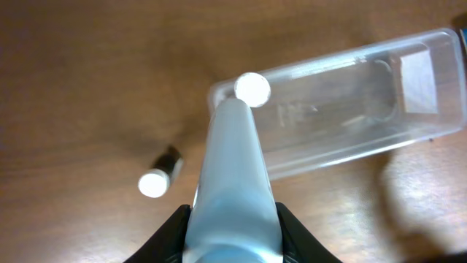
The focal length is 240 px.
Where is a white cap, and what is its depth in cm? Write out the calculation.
Position in the image: (155, 181)
Edge pixels: (145, 174), (164, 193)
Size in pixels = √((164 − 145)² + (193 − 174)²) = 27 px
True size ≈ 3.1 cm
Depth = focal length × true size / size in pixels = 240 × 3.1 / 27 = 27.6 cm
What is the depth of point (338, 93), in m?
0.393
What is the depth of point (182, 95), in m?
0.380
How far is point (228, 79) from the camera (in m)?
0.382
